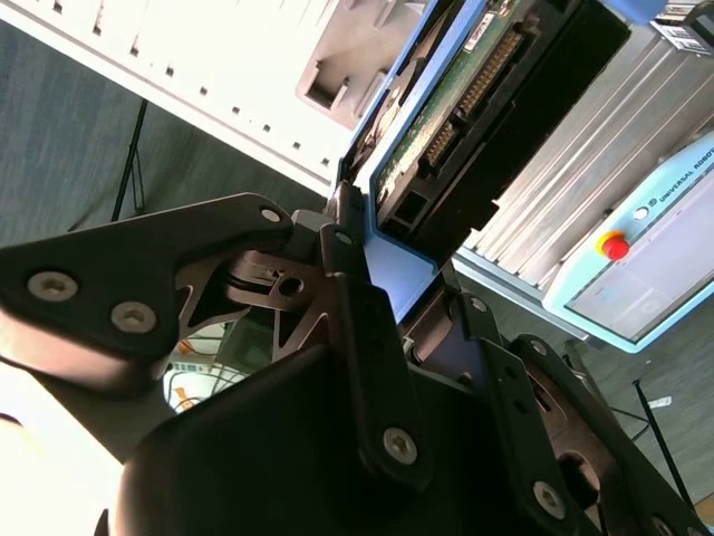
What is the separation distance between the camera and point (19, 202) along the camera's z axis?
1.446 m

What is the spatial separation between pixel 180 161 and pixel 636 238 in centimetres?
124.0

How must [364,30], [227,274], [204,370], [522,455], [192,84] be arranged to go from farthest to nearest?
1. [204,370]
2. [192,84]
3. [364,30]
4. [227,274]
5. [522,455]

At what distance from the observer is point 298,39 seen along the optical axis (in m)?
0.471

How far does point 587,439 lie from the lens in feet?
0.332

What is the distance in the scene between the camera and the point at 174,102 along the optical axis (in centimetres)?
50.1

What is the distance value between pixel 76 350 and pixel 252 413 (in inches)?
1.05

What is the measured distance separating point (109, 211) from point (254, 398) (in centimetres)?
162.1

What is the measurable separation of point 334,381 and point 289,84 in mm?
478

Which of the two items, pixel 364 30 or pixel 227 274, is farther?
pixel 364 30

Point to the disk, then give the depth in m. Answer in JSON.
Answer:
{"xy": [447, 99], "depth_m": 0.122}

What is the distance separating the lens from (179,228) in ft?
0.295

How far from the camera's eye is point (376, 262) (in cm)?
13.3

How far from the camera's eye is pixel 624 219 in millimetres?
540

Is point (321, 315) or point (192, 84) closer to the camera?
point (321, 315)

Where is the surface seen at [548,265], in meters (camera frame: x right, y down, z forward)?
(0.274, 0.000, 0.627)

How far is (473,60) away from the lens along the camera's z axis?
116mm

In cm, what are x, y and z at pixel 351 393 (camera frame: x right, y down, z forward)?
(-0.1, 2.1, 7.2)
